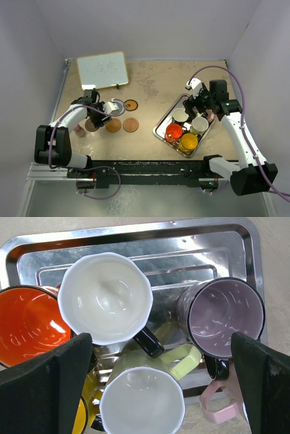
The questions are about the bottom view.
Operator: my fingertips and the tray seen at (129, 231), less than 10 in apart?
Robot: Yep.
